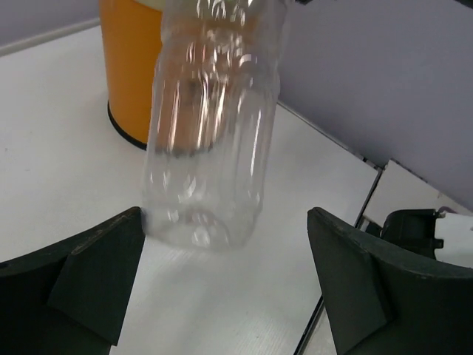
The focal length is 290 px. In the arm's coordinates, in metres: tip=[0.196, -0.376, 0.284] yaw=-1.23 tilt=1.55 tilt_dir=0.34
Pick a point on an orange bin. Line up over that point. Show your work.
Orange bin: pixel (130, 22)
Spot straight below the gripper: (178, 325)
Error right in the image ≈ -0.111 m
Error up in the image ≈ 0.275 m
Image right, in the arm's axes = (cos(yaw), sin(yaw)) = (cos(-1.23), sin(-1.23)) = (0.334, -0.942)
Image up, in the arm's axes = (-sin(yaw), cos(yaw)) = (0.942, 0.334)
Move = error right × image right + error up × image up = -0.111 × (0.334, -0.942) + 0.275 × (0.942, 0.334) = (0.222, 0.196) m
Goal = tip + move = (0.196, -0.376) + (0.222, 0.196) = (0.418, -0.180) m
Distance to move = √(0.222² + 0.196²) = 0.296 m
Already lined up (within 0.02 m)? 0.296 ≥ 0.02, so no
